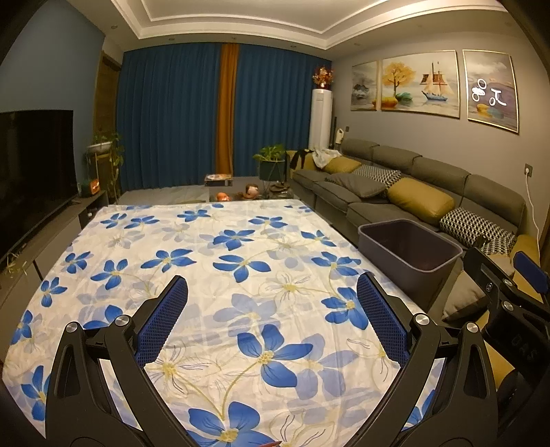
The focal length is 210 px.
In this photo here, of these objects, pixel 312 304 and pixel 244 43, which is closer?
pixel 312 304

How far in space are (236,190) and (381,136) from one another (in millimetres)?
2042

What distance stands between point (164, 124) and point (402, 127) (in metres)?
3.29

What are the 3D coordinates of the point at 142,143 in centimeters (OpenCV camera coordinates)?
(-200.6, -117.3, 265.2)

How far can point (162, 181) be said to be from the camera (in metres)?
2.99

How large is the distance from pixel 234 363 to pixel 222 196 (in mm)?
1184

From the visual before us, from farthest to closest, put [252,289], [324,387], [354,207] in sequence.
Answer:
[354,207], [252,289], [324,387]

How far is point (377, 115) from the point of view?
2327mm

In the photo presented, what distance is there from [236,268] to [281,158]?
1.31 metres

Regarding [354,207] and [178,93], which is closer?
[354,207]

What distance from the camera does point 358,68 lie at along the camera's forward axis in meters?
2.41

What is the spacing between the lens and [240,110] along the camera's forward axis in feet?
9.75

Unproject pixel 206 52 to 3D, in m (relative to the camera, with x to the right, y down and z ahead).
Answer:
(-1.031, -2.603, 2.380)

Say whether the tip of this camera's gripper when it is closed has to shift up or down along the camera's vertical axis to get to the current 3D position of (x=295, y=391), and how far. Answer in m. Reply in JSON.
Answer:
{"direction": "down", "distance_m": 0.166}

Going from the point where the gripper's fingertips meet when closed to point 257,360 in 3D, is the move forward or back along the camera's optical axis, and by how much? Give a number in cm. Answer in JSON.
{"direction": "forward", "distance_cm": 9.1}

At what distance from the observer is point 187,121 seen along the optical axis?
9.092 feet

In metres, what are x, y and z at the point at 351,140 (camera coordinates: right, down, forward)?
(1.173, -1.152, 2.778)

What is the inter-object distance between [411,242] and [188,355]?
620 mm

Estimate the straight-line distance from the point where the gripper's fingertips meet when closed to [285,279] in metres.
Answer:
0.26

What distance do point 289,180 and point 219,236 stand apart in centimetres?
254.0

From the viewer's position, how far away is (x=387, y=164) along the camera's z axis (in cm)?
209.2

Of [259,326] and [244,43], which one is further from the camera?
[244,43]

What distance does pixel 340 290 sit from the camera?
0.35 meters

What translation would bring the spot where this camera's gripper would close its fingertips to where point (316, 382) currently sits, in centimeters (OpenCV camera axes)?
(5.3, 16.3, 6.0)

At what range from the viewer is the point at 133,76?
2.14 m

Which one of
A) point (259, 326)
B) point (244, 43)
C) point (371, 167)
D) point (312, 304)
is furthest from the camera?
point (244, 43)

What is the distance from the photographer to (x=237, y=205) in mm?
718
